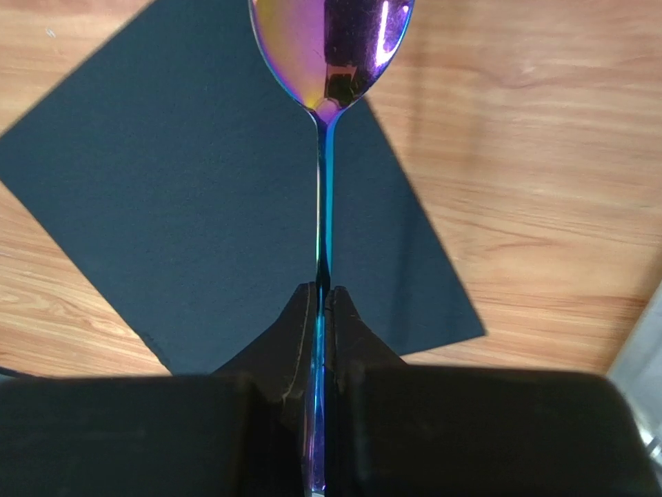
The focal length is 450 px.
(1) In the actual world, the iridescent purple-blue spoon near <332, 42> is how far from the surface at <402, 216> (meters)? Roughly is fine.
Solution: 0.10 meters
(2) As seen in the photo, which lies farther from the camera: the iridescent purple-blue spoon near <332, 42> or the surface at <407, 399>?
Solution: the iridescent purple-blue spoon near <332, 42>
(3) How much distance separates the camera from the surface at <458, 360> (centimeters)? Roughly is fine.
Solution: 23 centimeters
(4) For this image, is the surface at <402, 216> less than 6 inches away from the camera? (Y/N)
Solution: N
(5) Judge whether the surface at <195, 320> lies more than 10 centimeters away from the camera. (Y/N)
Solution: Y
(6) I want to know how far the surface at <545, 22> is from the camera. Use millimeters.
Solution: 149 millimeters
